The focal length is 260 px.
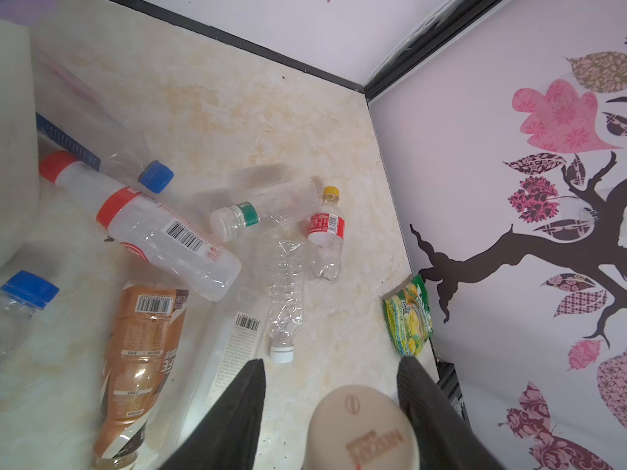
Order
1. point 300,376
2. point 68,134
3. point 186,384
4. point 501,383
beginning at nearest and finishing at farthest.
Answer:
point 68,134, point 186,384, point 300,376, point 501,383

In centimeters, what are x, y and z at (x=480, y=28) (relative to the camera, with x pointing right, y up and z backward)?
(35.8, 41.5, -52.7)

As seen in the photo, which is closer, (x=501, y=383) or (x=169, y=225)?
(x=169, y=225)

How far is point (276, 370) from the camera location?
38.4 cm

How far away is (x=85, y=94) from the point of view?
0.27m

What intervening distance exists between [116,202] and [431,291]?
0.68m

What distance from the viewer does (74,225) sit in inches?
11.06

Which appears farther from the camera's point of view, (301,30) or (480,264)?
(480,264)

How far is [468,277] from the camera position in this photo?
2.024 feet

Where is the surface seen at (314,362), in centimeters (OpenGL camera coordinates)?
(0.4, -18.8, -42.5)

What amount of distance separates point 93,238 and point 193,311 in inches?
4.96

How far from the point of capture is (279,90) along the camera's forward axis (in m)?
0.49

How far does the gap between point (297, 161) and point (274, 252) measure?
17.2 cm

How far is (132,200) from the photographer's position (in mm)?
274

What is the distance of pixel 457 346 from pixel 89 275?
29.18 inches

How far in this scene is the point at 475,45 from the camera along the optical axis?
1.768 ft

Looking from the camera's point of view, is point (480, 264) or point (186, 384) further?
point (480, 264)

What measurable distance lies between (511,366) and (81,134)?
823 millimetres

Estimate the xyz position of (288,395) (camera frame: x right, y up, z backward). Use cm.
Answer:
(-3.4, -21.3, -38.8)

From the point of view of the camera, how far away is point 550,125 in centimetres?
46.6

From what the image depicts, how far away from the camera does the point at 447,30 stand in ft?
1.84

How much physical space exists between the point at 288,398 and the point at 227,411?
14.26 inches

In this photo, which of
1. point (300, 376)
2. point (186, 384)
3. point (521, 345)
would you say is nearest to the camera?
point (186, 384)
